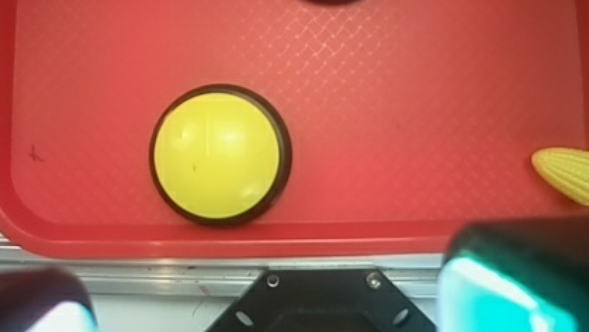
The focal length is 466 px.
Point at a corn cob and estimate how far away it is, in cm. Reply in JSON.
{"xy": [572, 176], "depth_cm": 27.9}
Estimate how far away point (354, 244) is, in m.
0.28
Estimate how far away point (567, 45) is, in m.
0.31
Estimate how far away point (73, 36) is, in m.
0.30
